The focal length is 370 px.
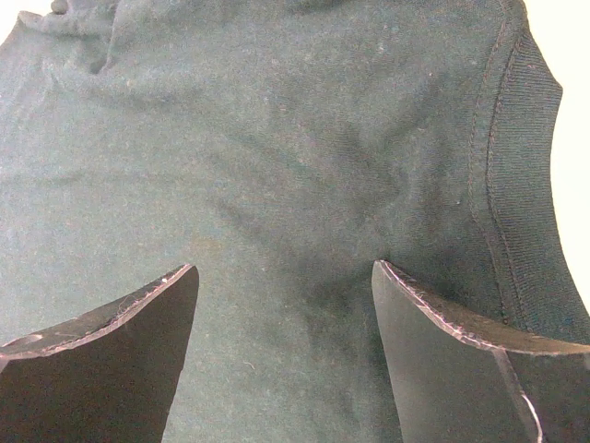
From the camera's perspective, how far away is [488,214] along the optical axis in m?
0.136

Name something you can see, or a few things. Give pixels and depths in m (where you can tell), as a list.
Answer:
- ribbed band [525,157]
- black cloth [277,138]: 0.190 m

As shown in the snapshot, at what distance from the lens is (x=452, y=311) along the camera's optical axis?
0.301 feet

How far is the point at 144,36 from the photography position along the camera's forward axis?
0.771 feet

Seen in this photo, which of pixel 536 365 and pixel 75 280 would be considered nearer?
pixel 536 365

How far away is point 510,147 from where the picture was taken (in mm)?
133

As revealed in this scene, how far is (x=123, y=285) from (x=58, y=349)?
0.216 m

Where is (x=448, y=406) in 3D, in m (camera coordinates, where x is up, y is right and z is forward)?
(-0.038, 0.032, 0.076)

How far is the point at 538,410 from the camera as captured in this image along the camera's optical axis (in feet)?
0.172

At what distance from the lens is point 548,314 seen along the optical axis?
129 mm

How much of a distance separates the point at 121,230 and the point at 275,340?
0.148 m

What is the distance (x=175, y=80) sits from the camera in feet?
0.747

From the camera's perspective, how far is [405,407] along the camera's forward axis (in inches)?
4.26

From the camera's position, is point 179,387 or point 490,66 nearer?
point 490,66

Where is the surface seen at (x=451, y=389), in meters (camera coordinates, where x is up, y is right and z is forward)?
(-0.034, 0.032, 0.074)

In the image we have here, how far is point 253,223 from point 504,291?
0.123 metres

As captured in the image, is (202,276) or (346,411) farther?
(202,276)

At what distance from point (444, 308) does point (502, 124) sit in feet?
0.263
